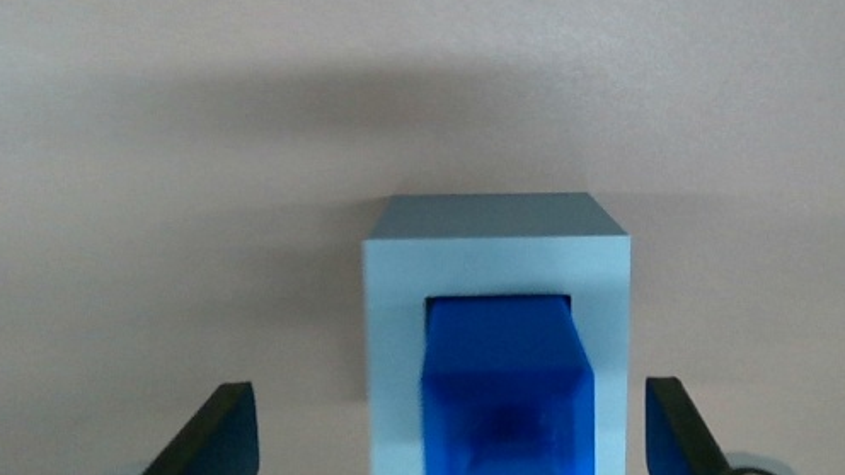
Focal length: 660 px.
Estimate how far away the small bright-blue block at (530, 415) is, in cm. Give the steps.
Real size ≈ 4.5 cm
Edge pixels: (423, 417), (594, 414)
Size in the image = sqrt((594 - 423)^2 + (417 - 414)^2) = 171 px
Distance from the camera = focal length * real size / size in the image = 660 * 4.5 / 171 = 17.4 cm
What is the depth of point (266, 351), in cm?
30.5
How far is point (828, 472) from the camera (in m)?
0.32
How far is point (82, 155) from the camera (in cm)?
29.1
